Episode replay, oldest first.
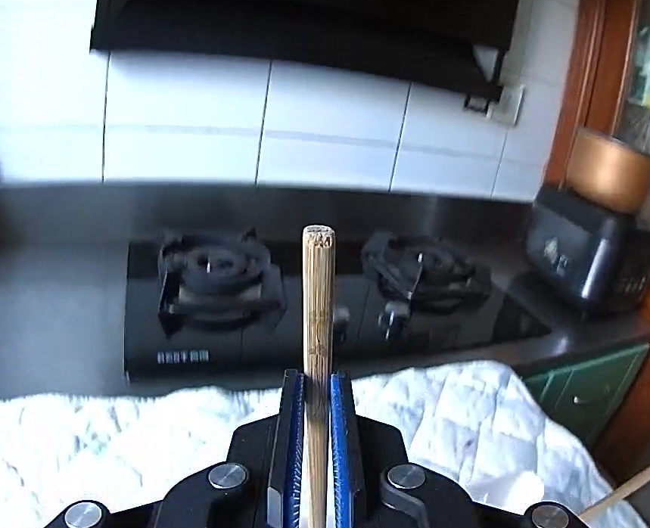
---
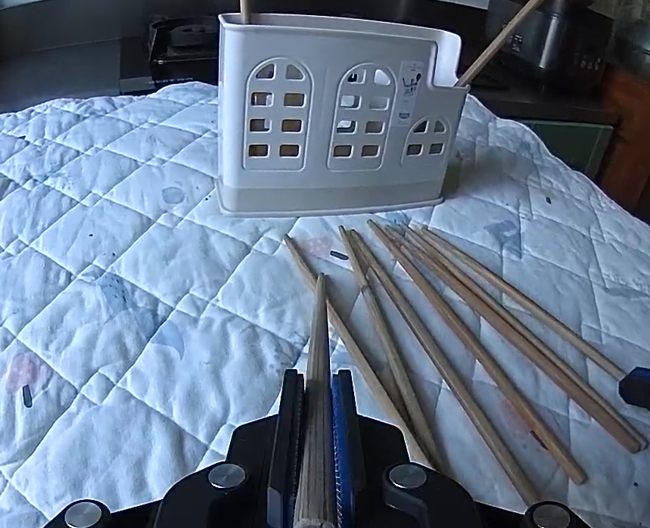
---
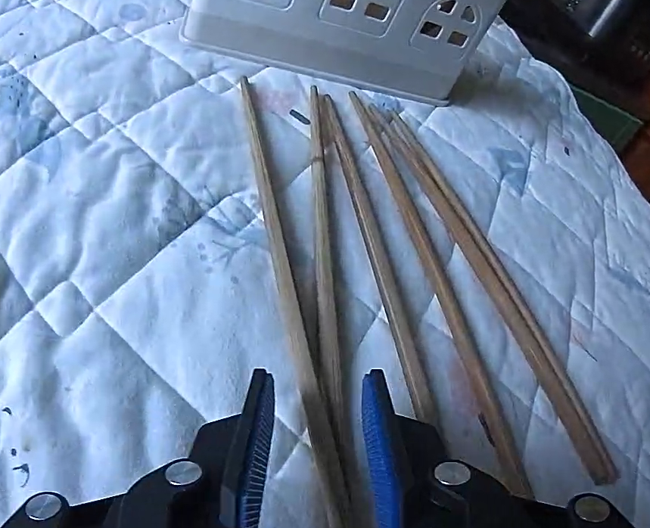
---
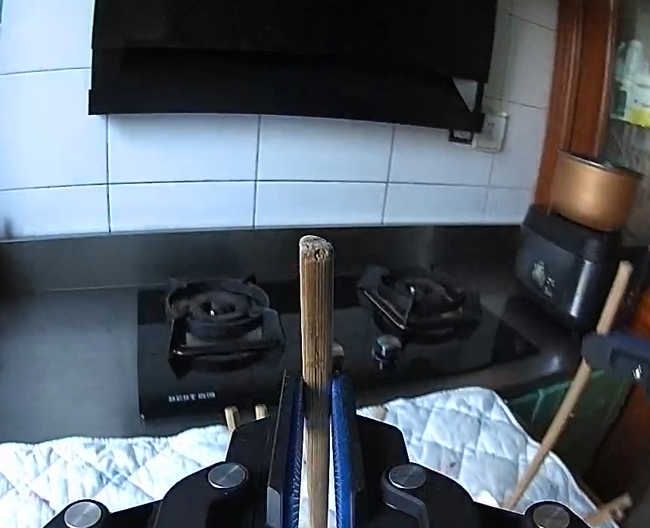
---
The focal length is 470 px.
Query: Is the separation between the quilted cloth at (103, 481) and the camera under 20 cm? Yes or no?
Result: No.
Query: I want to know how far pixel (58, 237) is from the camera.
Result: Close to 88.9 cm.
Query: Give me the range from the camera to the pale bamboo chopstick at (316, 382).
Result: 11.6 cm or so.
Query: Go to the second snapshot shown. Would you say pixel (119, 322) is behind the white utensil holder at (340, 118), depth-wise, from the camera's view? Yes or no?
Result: No.
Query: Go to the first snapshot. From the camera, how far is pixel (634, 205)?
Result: Roughly 84.7 cm from the viewpoint.
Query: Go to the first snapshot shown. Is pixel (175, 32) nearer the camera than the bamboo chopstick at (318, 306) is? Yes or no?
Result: No.
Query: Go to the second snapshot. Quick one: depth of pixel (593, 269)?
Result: Around 35.8 cm.
